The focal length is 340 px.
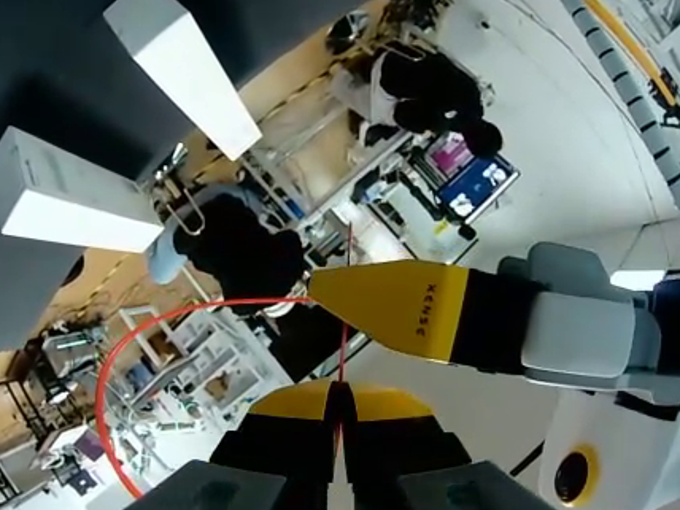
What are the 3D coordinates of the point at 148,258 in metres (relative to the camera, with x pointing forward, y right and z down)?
(1.619, -1.045, 0.029)

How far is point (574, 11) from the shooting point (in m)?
0.077

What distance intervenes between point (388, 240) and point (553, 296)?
6.055 metres

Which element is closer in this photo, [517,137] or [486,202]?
[486,202]

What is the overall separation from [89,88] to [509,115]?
339.3cm

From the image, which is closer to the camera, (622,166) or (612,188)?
(622,166)

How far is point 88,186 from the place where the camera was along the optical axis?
0.319 meters

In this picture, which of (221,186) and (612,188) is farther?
(612,188)

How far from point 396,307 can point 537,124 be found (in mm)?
3285

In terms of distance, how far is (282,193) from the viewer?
2.048 m

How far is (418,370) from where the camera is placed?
12.752ft

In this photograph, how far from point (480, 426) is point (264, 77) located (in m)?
2.824

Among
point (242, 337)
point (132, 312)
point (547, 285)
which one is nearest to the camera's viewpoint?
point (547, 285)

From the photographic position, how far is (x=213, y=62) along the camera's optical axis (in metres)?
0.276

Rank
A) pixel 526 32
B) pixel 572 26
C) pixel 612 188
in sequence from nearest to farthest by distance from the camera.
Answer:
pixel 572 26
pixel 526 32
pixel 612 188

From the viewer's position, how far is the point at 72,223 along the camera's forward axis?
28.9 centimetres

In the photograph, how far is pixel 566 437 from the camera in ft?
0.348

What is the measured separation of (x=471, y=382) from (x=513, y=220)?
101.87 inches

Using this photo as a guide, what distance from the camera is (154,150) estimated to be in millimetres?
463

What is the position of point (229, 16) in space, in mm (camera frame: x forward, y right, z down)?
(345, -149, -315)

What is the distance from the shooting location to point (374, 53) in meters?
1.633

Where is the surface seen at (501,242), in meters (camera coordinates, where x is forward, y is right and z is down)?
(5.273, 2.760, -0.192)

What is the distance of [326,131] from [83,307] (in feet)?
8.897
